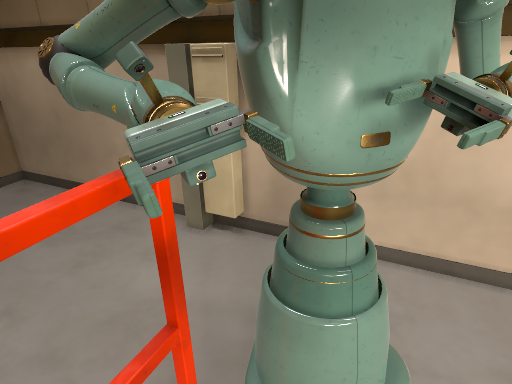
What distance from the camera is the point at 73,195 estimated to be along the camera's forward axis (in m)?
0.45

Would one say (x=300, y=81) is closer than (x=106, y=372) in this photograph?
Yes

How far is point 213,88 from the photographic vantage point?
1.84 metres

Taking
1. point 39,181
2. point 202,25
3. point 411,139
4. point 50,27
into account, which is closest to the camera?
point 411,139

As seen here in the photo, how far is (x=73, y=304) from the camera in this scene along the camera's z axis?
1.64m

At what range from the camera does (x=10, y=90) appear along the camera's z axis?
2.79 metres

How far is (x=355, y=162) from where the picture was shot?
624 millimetres

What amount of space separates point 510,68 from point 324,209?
1.308 feet

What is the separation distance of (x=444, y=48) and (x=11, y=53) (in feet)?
9.86

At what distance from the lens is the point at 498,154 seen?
58.12 inches

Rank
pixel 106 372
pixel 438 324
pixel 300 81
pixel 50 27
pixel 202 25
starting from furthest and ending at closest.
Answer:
pixel 50 27, pixel 202 25, pixel 438 324, pixel 106 372, pixel 300 81

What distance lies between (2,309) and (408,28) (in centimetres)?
192.1

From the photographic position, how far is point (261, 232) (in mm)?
2178

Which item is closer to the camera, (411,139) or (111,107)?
(111,107)

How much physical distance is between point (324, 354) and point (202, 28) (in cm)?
164.1

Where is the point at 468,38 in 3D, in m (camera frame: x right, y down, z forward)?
(0.427, -0.308, 0.716)

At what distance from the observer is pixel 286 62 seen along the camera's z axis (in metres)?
0.56

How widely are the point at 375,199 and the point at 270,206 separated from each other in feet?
1.96

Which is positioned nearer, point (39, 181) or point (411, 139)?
point (411, 139)

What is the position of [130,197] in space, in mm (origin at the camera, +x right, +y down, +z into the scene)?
(-917, 40, 2605)

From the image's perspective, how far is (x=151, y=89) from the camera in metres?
0.37

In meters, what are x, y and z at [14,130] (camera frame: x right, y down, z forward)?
(-2.009, -0.512, 2.967)

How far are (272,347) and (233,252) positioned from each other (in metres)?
1.15
